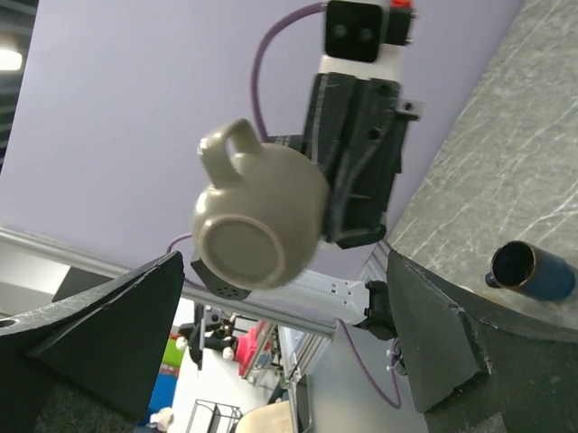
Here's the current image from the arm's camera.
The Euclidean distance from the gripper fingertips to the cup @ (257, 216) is 2.0 cm.
